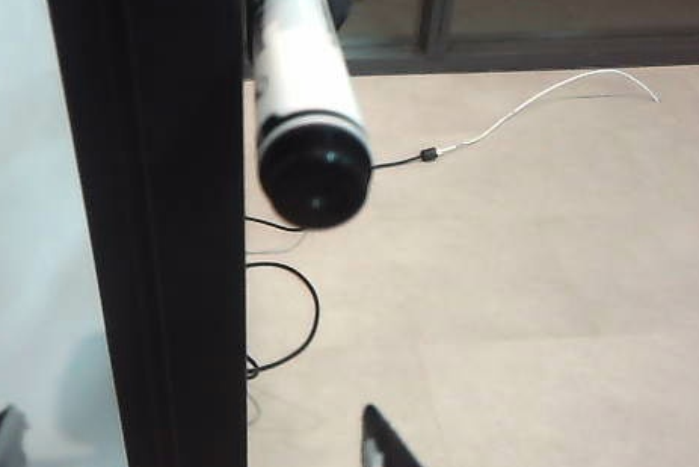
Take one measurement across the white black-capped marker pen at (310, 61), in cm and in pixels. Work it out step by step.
Real span ≈ 1.5 cm
Edges: (250, 66), (344, 59)
Span in the image = √((344 - 250)² + (66 - 59)²) = 94 px
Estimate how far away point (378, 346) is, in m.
1.125
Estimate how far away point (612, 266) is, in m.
1.272
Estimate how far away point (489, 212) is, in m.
1.402
